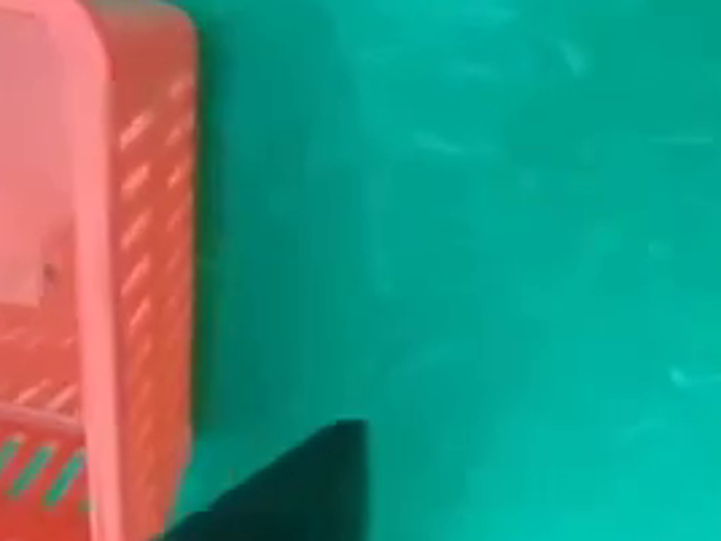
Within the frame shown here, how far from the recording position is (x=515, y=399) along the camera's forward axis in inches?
6.53

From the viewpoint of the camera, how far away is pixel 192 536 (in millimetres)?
76

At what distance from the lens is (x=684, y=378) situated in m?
0.15

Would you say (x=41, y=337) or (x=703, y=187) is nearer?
(x=703, y=187)

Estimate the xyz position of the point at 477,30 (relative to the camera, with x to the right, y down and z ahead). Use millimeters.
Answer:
(19, -38, 140)

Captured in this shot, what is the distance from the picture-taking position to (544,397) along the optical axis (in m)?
0.16

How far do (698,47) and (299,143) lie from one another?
6.8cm

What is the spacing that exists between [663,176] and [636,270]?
0.02m

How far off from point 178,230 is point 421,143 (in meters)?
0.04

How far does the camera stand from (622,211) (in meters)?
0.14

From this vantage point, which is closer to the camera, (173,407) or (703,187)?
(703,187)

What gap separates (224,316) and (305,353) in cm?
1.7

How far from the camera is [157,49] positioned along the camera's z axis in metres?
0.13

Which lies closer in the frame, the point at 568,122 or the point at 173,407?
the point at 568,122

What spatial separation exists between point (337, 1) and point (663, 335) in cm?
8.0

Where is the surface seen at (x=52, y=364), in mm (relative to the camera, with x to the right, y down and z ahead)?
(-62, 20, 187)

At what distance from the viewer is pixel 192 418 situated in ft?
0.61

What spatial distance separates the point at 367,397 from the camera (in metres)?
0.17

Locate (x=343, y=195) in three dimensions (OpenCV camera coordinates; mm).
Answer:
(-3, -13, 158)

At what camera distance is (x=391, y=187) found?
15.5 centimetres
